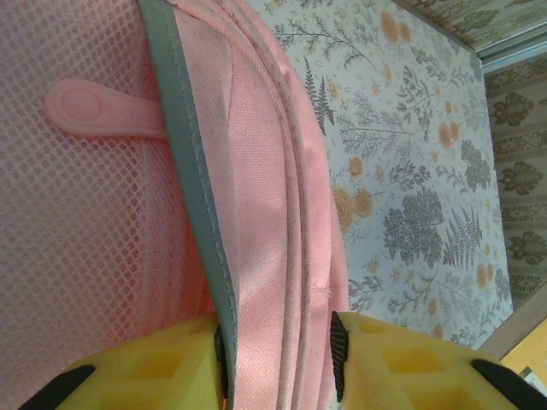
* **Distance (the spot at [179, 155], the grey binding strip at [192, 171]):** 0.6 centimetres
* **depth of the grey binding strip at [192, 171]:** 9.4 centimetres
* **the spot at [22, 271] depth from viewpoint:** 9.3 centimetres
* **the spot at [30, 252] depth:** 9.4 centimetres
